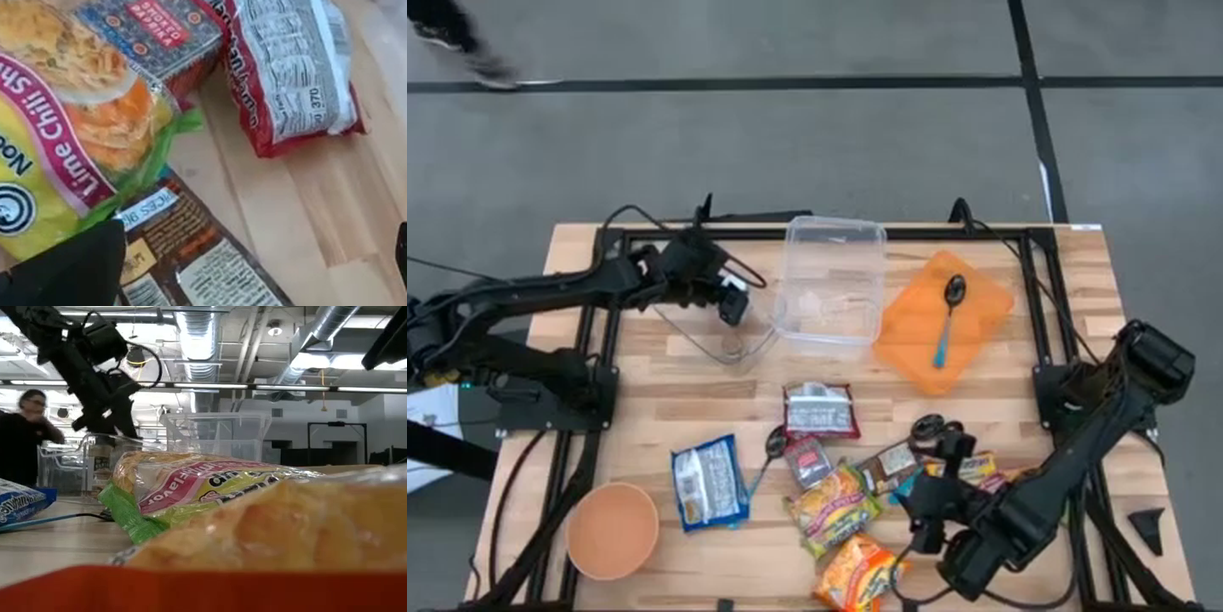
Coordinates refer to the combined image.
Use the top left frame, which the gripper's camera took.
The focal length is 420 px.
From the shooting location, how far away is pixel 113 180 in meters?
0.203

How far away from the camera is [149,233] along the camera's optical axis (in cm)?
21.5

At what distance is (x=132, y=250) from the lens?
20.9cm

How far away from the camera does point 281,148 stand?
261 millimetres

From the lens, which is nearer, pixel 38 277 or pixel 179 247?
pixel 38 277

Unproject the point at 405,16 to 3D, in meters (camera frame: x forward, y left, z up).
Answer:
(0.421, -0.203, 0.137)

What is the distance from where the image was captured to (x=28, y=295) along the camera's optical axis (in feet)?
0.218

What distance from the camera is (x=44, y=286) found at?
7.0 centimetres

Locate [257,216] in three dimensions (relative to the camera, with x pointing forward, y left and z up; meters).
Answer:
(0.263, -0.034, -0.040)

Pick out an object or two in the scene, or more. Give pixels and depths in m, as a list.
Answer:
- lime ramen pack (14,125): 0.193 m
- red pack (282,46): 0.264 m
- dark sachet (196,288): 0.220 m

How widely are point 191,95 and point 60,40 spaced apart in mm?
101

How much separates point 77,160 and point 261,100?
0.373 feet

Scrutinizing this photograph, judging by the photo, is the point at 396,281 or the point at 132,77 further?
the point at 396,281

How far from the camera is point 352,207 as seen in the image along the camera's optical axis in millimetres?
290

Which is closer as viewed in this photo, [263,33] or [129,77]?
[129,77]

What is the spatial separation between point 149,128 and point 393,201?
0.194 meters

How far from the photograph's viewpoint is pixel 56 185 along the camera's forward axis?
0.628ft

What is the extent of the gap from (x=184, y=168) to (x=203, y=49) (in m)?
0.073
